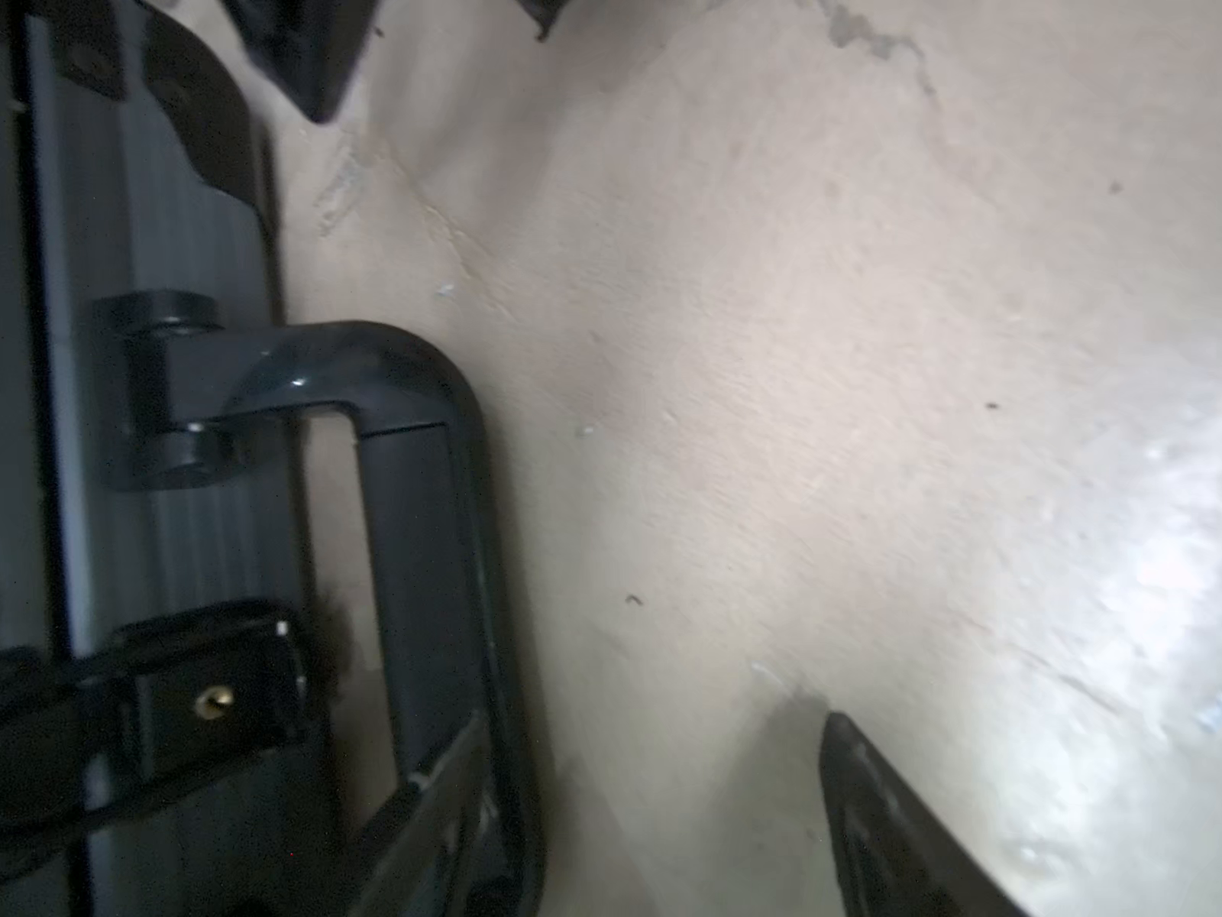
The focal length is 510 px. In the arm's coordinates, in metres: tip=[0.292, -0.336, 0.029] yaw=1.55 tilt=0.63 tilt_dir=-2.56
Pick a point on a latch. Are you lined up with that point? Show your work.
Latch: pixel (207, 698)
Going straight down, the gripper lands at: (682, 705)
Gap right in the picture ≈ -0.090 m
Gap up in the picture ≈ 0.001 m
Picture right, in the arm's axes = (cos(yaw), sin(yaw)) = (cos(1.55), sin(1.55)) = (0.021, 1.000)
Picture up, in the arm's axes = (-sin(yaw), cos(yaw)) = (-1.000, 0.021)
Move = gap right * picture right + gap up * picture up = -0.090 * (0.021, 1.000) + 0.001 * (-1.000, 0.021) = (-0.003, -0.090) m
New position = tip + move = (0.292, -0.336) + (-0.003, -0.090) = (0.289, -0.426) m
Distance to move = sqrt((-0.003)^2 + (-0.090)^2) = 0.090 m
Lined up (within 0.02 m)? 0.090 >= 0.02, so no
